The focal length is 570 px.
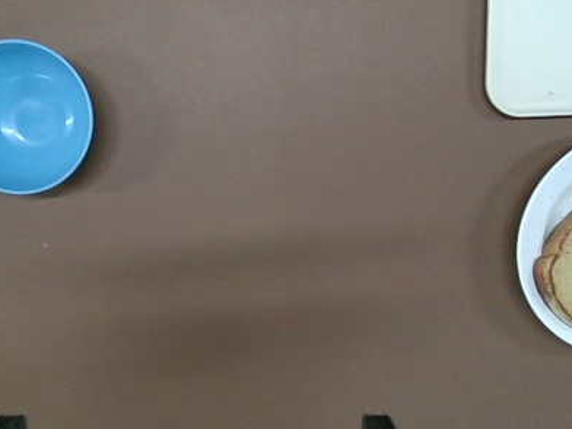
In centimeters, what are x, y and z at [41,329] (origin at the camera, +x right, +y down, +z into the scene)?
(-24.9, 11.7, 55.4)

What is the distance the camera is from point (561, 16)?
0.553 m

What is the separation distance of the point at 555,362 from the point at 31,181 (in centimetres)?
55.1

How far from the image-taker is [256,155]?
1.796 feet

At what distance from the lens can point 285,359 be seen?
579mm

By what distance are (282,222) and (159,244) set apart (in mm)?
123

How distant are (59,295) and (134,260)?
8.6 centimetres

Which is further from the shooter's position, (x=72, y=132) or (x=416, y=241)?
(x=416, y=241)

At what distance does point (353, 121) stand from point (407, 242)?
131mm

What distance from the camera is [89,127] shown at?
494 millimetres

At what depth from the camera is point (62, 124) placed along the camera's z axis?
1.696ft

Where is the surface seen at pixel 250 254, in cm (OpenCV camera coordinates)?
(-3.6, 4.0, 56.1)

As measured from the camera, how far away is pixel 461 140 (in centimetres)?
56.3

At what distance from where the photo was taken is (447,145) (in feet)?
1.844

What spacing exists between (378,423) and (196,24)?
45.9cm

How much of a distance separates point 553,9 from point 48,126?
0.488 metres

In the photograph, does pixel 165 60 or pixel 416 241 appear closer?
pixel 165 60

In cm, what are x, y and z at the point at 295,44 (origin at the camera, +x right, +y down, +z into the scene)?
(0.8, -16.0, 53.6)

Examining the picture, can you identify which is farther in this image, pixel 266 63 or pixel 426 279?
pixel 426 279

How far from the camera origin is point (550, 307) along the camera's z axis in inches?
22.13

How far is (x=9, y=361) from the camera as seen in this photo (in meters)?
0.556
